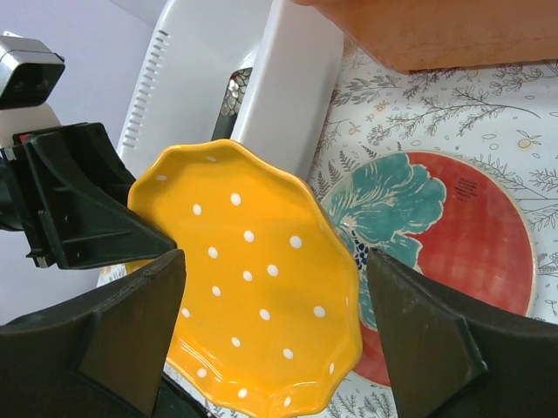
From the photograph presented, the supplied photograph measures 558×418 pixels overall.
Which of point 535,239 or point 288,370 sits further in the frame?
point 535,239

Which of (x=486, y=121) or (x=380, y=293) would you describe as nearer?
(x=380, y=293)

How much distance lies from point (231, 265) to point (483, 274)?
0.20m

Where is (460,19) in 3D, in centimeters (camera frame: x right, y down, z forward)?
(13.2, -14.1, 24.6)

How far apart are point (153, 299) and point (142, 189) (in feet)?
0.51

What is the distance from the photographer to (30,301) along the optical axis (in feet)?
2.51

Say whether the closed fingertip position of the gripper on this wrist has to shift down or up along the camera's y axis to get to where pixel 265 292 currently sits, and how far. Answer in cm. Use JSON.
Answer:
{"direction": "down", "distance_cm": 3.4}

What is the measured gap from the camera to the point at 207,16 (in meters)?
0.53

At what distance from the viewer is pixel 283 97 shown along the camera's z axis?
346 millimetres

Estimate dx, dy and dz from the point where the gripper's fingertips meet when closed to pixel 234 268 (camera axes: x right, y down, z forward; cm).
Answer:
(-3.0, 2.0, 8.8)

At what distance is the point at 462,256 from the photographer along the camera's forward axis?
0.943 feet

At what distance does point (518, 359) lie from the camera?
2.14 inches

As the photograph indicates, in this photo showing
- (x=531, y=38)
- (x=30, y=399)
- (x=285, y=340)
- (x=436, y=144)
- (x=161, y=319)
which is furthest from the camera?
(x=436, y=144)

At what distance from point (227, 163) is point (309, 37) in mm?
220

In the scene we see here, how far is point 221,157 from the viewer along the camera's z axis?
0.21 m

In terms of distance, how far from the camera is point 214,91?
569mm

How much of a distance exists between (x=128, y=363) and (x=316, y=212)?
0.382ft

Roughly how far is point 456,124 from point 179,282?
30.6cm

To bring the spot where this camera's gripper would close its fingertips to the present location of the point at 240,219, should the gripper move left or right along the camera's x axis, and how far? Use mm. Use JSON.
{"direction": "left", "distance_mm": 24}

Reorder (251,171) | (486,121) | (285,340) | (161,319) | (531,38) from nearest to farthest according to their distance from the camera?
(161,319) → (251,171) → (285,340) → (531,38) → (486,121)

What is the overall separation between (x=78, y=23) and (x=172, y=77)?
436 millimetres

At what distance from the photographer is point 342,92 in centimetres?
43.4

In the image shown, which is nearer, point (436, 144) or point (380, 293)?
point (380, 293)

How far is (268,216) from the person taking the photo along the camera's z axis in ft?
0.70

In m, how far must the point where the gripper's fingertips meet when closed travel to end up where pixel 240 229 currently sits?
0.08

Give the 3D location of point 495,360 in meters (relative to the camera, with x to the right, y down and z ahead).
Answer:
(0.038, 0.026, 0.060)

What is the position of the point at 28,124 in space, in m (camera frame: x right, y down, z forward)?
(-0.180, -0.064, 0.243)
